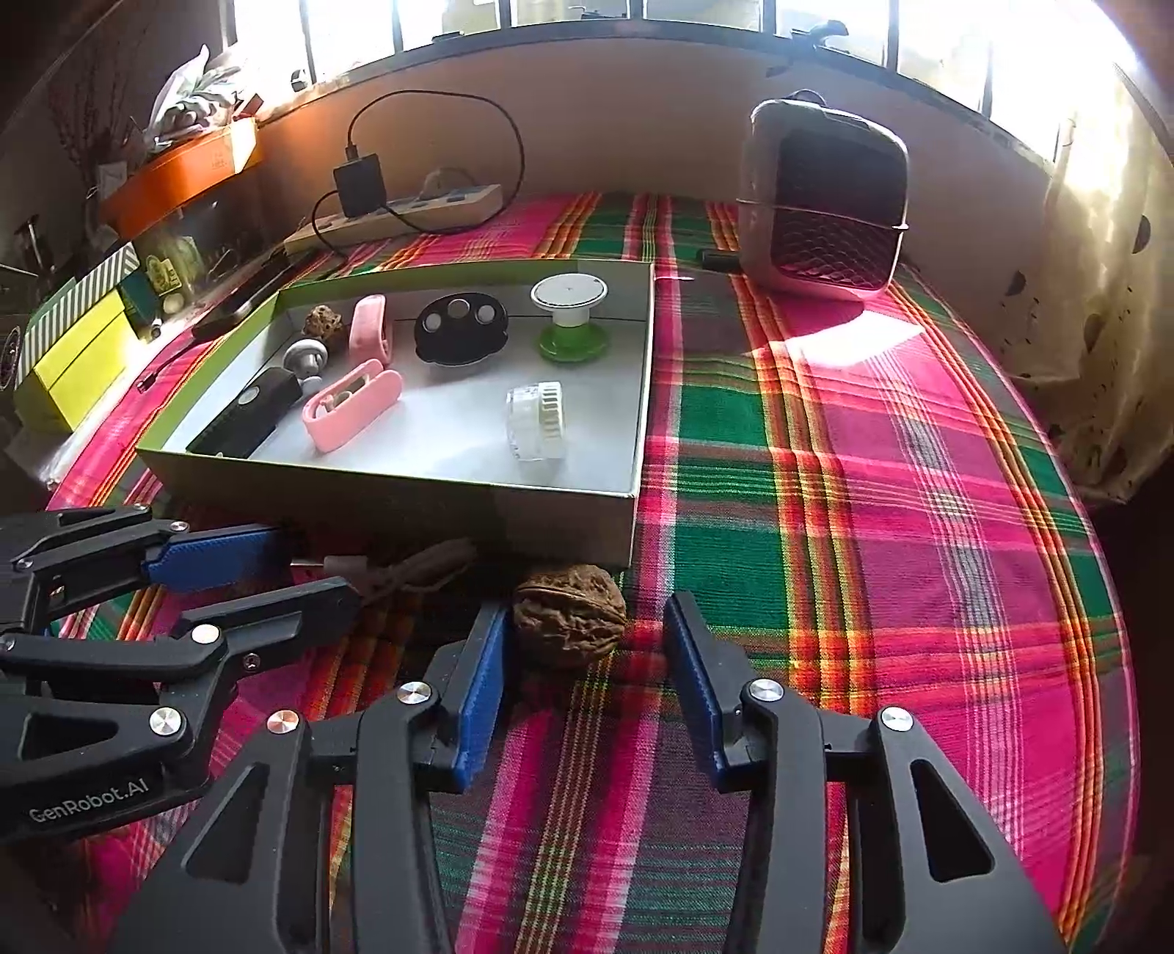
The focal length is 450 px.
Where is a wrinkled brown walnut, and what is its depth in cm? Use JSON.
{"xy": [569, 614], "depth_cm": 10.9}
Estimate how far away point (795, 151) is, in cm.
17.9
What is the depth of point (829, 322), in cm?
23.7
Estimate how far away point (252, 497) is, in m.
0.14
